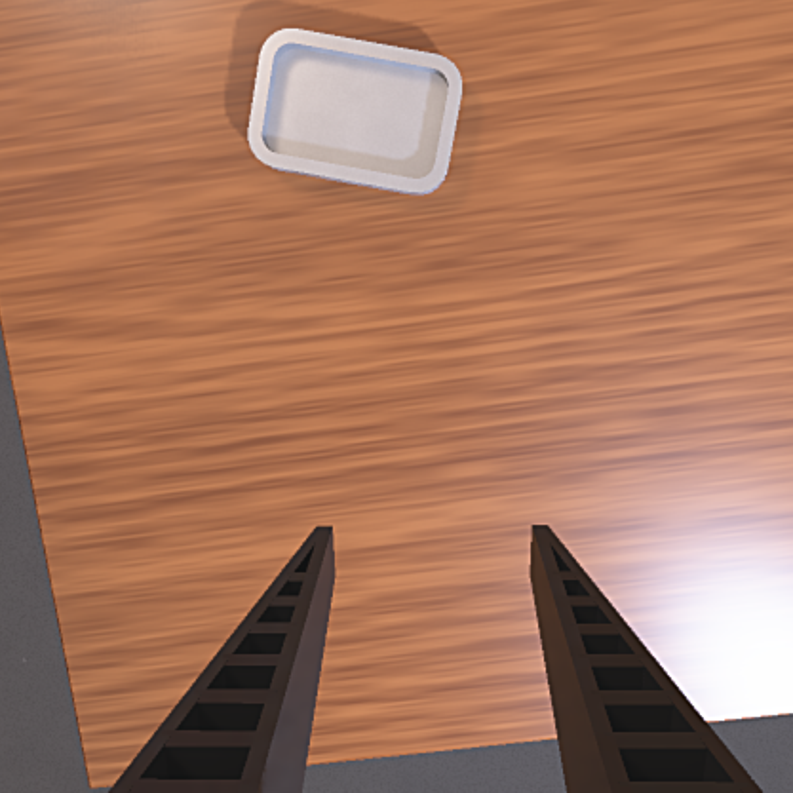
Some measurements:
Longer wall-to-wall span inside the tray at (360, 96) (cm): 6.8
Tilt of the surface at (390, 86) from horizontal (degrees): 0
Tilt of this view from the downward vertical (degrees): 11
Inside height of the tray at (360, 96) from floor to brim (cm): 0.8
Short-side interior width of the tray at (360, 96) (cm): 4.2
